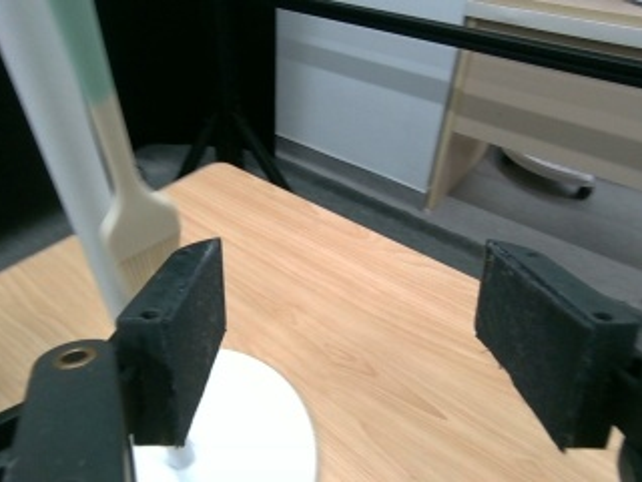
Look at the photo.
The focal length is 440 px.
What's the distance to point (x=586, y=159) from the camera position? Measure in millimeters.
1245 millimeters
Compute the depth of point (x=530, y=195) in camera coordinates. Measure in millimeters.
1729 millimeters
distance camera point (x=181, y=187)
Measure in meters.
0.649 meters
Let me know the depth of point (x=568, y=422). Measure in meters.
0.074 meters
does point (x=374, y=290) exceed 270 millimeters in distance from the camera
yes
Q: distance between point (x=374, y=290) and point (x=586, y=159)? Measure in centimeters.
105.5 centimeters
